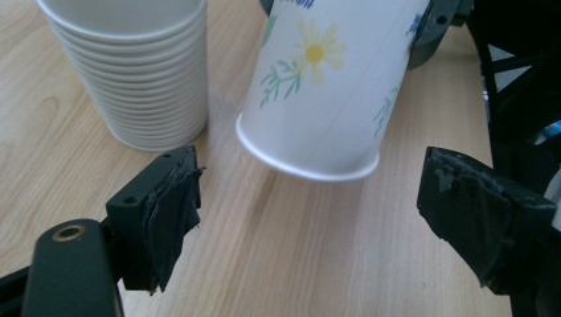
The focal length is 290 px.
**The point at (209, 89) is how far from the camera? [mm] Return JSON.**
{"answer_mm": 232}

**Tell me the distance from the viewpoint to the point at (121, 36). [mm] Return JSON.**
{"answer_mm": 117}

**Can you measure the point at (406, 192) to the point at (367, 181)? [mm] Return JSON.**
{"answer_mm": 33}

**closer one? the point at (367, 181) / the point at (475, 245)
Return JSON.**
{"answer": "point at (475, 245)"}

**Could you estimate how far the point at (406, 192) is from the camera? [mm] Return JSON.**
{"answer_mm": 220}

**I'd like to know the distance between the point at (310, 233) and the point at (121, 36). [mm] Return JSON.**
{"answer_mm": 150}

